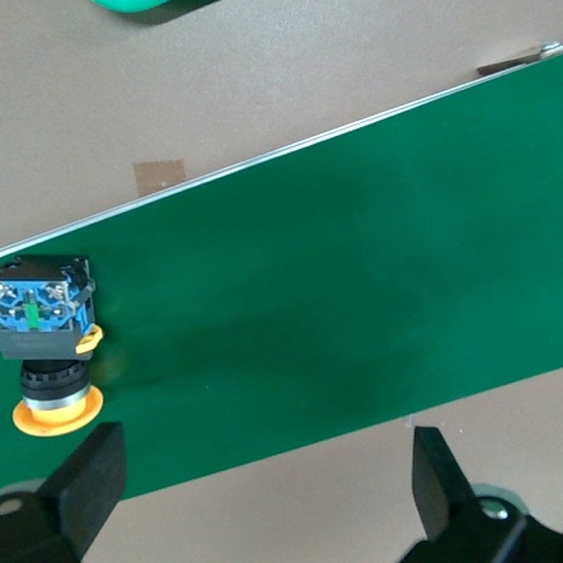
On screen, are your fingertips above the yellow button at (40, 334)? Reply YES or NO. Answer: NO
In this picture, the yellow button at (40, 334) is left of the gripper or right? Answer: Left
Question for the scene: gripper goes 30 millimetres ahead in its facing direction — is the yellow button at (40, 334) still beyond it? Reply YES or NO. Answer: YES
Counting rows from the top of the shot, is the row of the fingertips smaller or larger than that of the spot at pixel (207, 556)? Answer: Smaller
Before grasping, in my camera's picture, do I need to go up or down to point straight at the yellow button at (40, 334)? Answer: Up
